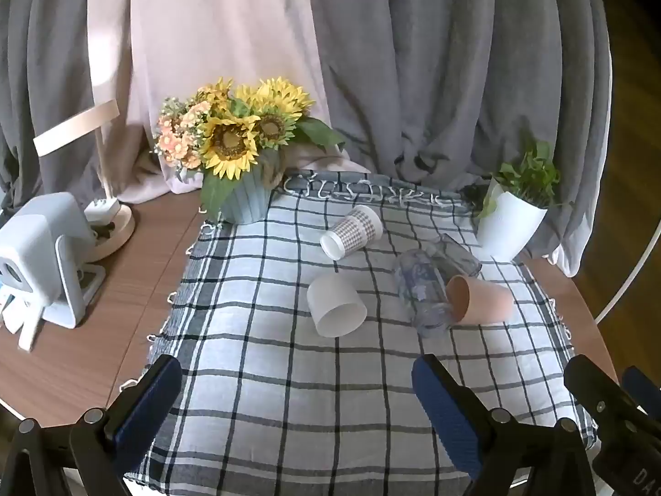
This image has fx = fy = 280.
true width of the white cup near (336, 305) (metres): 0.063
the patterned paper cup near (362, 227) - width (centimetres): 5.7
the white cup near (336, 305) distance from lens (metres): 0.325
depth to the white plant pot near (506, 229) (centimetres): 43.9
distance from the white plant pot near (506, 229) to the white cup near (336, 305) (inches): 16.1
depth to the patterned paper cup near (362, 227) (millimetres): 451
